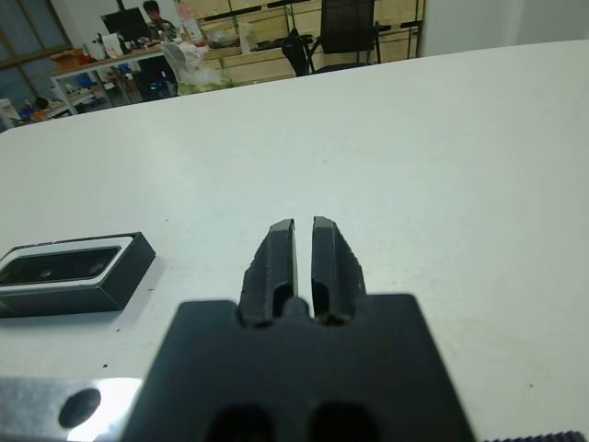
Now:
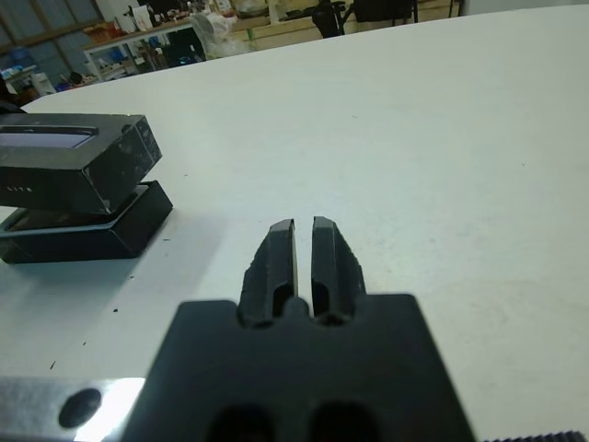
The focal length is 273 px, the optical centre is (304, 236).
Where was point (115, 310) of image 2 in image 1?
[105, 365]
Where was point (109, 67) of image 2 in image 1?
[77, 92]
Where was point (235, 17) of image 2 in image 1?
[206, 47]
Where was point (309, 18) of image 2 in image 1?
[279, 49]
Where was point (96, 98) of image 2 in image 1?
[67, 134]
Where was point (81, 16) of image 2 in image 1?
[48, 42]
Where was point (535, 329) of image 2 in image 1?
[480, 362]
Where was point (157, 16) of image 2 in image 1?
[128, 43]
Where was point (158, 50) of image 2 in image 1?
[128, 75]
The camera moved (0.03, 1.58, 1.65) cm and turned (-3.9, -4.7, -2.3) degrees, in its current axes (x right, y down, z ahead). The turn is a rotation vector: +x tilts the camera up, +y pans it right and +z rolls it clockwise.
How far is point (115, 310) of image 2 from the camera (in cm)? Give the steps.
In image 1: (105, 365)
Lens distortion: small
Corrected for the turn = (105, 365) rotated by (3.9, 4.7, 2.3) degrees = (138, 330)
Shift in x = 138 − 115 = 23 px
Pixels from centre = 138 − 304 = -166 px
Depth = (focal length × move right − pixels from centre × move ahead) / shift = (273 × 0.03 − (-166) × 1.65) / 23 = (8.19 − (-273.9)) / 23 = 282.09 / 23 = 12.3 cm
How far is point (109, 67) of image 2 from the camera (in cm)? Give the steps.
In image 1: (77, 92)
Lens distortion: small
Corrected for the turn = (77, 92) rotated by (3.9, 4.7, 2.3) degrees = (111, 69)
Shift in x = 111 − 109 = 2 px, too small to triangulate
Depth by eye ≈ 358.2 cm
